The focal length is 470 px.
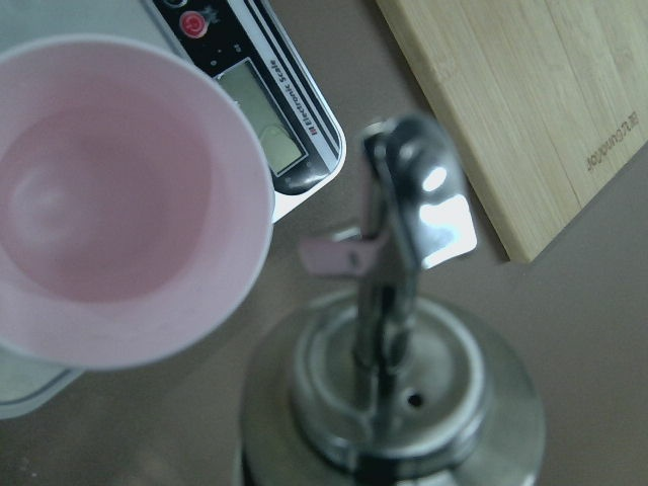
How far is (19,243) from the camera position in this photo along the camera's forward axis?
0.523 feet

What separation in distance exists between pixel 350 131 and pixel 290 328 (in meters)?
0.16

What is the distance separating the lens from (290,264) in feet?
0.85

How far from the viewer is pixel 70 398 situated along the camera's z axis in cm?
21.6

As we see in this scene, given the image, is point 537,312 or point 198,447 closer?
point 198,447

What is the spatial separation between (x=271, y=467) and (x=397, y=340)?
0.05m

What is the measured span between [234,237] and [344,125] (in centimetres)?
15.0

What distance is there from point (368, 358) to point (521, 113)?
0.801 feet

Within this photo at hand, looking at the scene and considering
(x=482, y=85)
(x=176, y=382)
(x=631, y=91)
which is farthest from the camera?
(x=631, y=91)

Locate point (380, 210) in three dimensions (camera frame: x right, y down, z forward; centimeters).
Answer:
(1.1, -0.6, 9.3)

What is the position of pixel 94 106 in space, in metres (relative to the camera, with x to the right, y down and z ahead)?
(-0.069, -0.040, 0.139)

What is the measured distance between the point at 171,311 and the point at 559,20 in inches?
12.55

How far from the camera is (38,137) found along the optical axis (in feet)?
0.48

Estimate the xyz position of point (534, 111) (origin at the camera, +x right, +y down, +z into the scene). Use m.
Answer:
(0.139, -0.086, 0.310)

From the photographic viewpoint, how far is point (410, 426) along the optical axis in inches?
4.62

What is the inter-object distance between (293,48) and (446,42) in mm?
101

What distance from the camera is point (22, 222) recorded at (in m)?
0.16

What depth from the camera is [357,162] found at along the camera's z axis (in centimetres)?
27.3

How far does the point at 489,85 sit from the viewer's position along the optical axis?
0.29 metres

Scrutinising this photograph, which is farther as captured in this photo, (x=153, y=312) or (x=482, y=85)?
(x=482, y=85)

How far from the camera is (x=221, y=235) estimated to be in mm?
146

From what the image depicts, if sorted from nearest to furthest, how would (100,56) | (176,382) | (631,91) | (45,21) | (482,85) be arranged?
(100,56), (45,21), (176,382), (482,85), (631,91)
